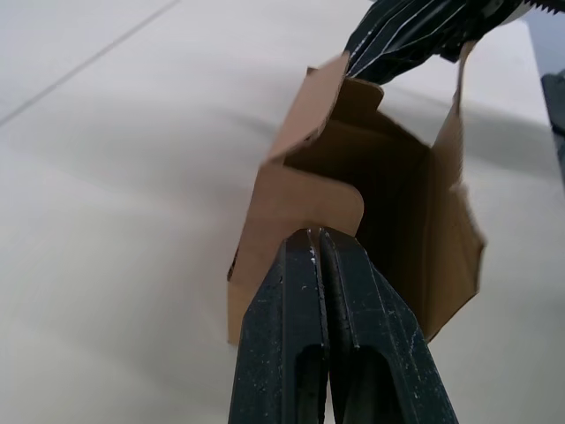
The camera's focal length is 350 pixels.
In this picture, how far from the camera is the surface at (17, 128)? Answer: 8.7 in
Identify the one closer to the camera: the surface at (249, 273) or the surface at (326, 238). Answer: the surface at (326, 238)
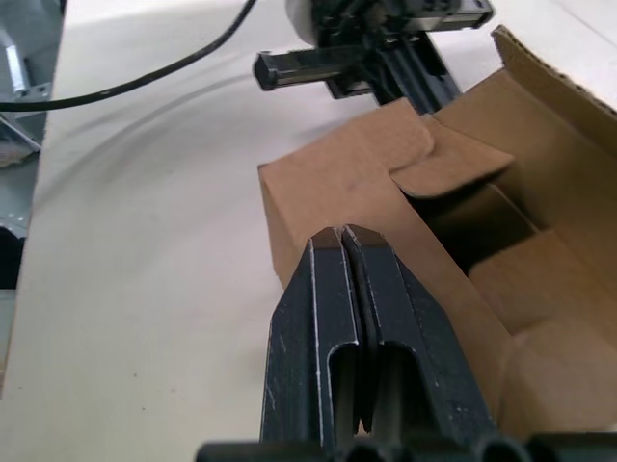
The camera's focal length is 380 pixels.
In this picture, how far from the camera is the surface at (147, 242)? Answer: 7.3 in
Identify the one closer to the camera: the surface at (158, 116) or the surface at (494, 307). Answer: the surface at (494, 307)
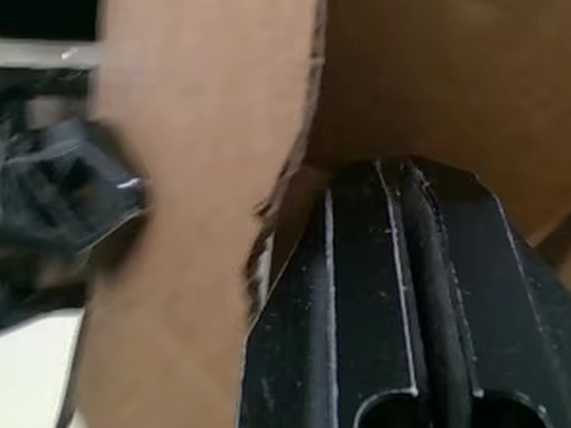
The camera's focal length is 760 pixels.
In this picture, how far from the camera is the surface at (275, 61)? Answer: 3.0 in
Identify the one closer to the camera: the surface at (184, 380) or the surface at (351, 202). Answer: the surface at (351, 202)
